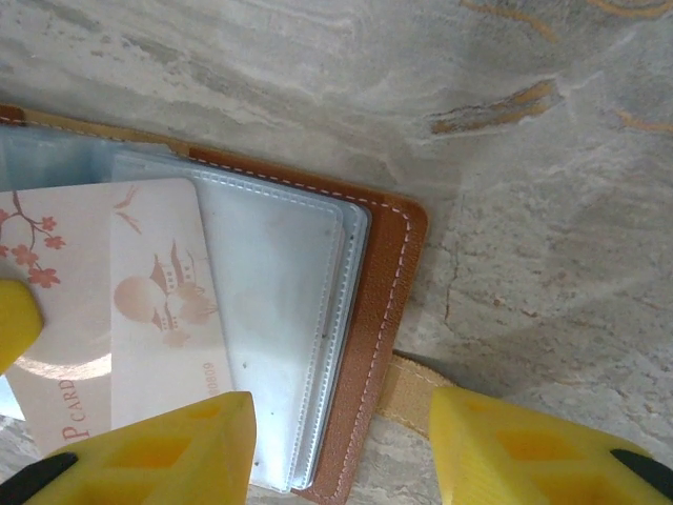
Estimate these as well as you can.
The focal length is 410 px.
Looking at this photo, what's the depth of pixel (296, 288)?
(A) 163 millimetres (B) 100 millimetres (C) 61 millimetres (D) 266 millimetres
Answer:
B
Looking at this photo, what's the depth of pixel (101, 105)?
(A) 22 millimetres (B) 100 millimetres (C) 10 millimetres (D) 46 millimetres
Answer:
B
Looking at this photo, what's the depth of pixel (630, 314)?
(A) 144 millimetres (B) 89 millimetres
Answer:
B
Looking at this photo, what's the depth of pixel (587, 439)?
(A) 25 millimetres (B) 15 millimetres (C) 65 millimetres (D) 40 millimetres
Answer:
C
Looking at this photo, what's the depth of pixel (554, 372)?
(A) 99 millimetres (B) 24 millimetres (C) 39 millimetres (D) 62 millimetres
Answer:
A
